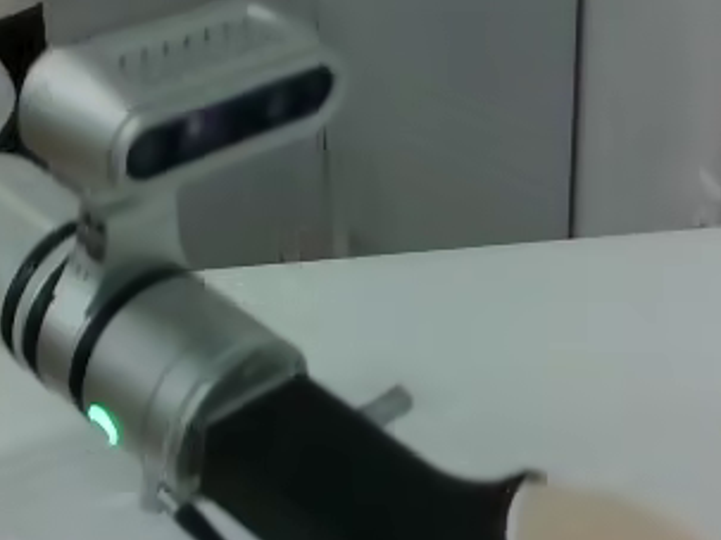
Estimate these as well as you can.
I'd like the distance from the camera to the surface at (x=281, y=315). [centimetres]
Approximately 71.5 centimetres.
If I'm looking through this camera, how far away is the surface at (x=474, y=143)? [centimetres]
Approximately 175.7 centimetres.
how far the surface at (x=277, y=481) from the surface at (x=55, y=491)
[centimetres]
Approximately 18.9 centimetres.
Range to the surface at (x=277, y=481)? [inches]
Approximately 16.6 inches.
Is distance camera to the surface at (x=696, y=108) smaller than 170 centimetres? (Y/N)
Y.
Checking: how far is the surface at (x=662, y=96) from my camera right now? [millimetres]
Approximately 1414 millimetres.
